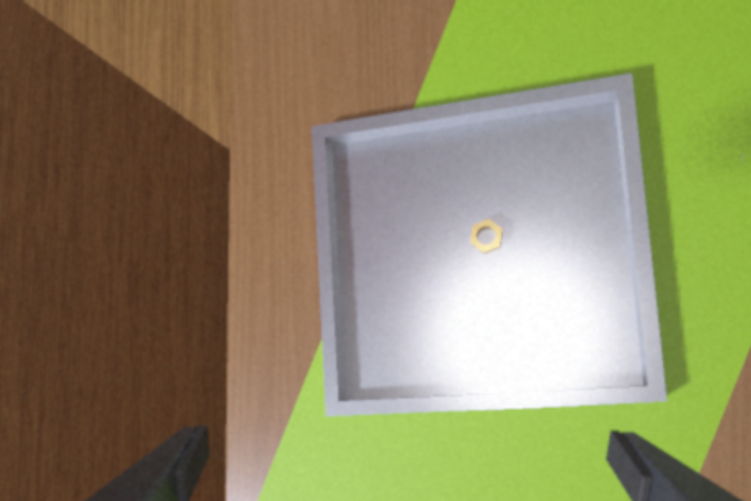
For the fingertips to be even with pixel (x=746, y=25), the arm must advance 22.1 centimeters.
The range from the camera to the tray located at (x=508, y=301) is 34.4 centimeters.
The gap between the jaw tips and the nut located at (x=479, y=229) is about 20.6 centimeters.
With respect to the fingers, the tray located at (x=508, y=301) is located on the right.
The gap from the gripper tips to pixel (x=505, y=20) is around 29.2 centimeters.
